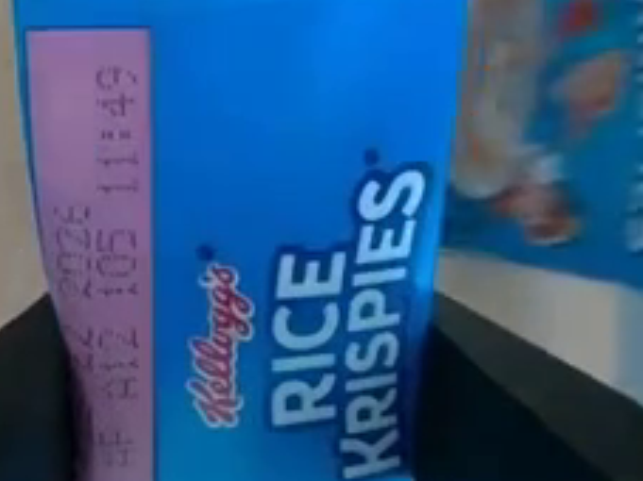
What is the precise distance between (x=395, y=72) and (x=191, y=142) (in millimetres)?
20

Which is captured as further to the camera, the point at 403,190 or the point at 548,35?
the point at 548,35

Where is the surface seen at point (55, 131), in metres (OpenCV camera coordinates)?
(-0.025, -0.010, 0.083)

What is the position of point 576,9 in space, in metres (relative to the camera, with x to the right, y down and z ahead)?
(0.058, -0.054, 0.223)

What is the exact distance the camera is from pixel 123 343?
8.9 centimetres

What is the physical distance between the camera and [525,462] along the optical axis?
3.10 inches

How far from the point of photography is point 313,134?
87mm

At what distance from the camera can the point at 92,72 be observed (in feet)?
0.266

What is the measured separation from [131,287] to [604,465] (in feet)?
0.141

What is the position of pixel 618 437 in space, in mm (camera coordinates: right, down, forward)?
(22, 15, 76)

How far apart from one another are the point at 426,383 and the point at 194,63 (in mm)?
40

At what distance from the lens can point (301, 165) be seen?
0.087 m

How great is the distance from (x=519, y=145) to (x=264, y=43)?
165 millimetres

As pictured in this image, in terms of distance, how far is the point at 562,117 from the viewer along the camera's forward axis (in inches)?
8.93

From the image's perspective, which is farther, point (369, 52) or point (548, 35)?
point (548, 35)

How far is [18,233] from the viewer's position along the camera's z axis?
36.3 centimetres

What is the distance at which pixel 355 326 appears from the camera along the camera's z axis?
0.094 metres

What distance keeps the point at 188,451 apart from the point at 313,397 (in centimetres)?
1.4

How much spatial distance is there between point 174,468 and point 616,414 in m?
0.042

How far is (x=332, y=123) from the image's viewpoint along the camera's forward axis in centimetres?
8.7
